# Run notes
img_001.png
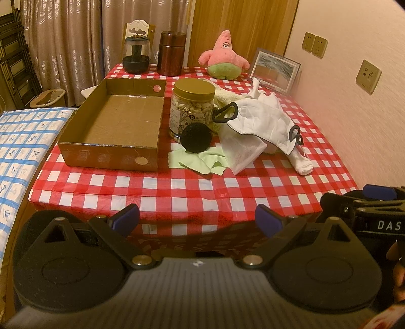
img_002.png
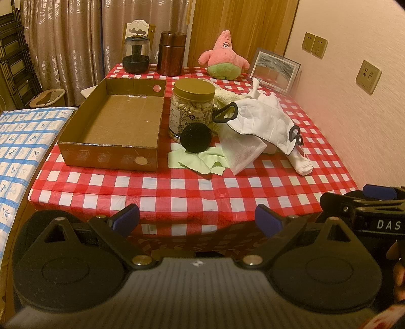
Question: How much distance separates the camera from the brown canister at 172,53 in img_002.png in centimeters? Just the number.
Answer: 68.5

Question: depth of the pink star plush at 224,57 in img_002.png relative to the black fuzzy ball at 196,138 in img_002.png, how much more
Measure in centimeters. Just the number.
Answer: 30.3

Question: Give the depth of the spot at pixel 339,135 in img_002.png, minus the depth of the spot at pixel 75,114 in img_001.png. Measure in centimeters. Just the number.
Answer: 14.4

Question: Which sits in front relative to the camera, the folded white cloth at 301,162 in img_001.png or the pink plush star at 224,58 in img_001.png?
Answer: folded white cloth

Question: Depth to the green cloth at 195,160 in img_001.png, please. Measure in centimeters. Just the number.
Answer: 39.8

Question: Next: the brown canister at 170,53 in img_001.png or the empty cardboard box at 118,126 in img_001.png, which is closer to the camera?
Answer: empty cardboard box

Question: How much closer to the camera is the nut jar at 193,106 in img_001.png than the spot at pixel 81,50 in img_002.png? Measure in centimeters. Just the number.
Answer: 96.2

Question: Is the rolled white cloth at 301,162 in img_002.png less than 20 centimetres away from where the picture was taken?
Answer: Nope.

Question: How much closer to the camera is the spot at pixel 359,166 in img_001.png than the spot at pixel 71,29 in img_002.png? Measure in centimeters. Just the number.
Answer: 74.0

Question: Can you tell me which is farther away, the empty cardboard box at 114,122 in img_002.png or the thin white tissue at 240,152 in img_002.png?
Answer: empty cardboard box

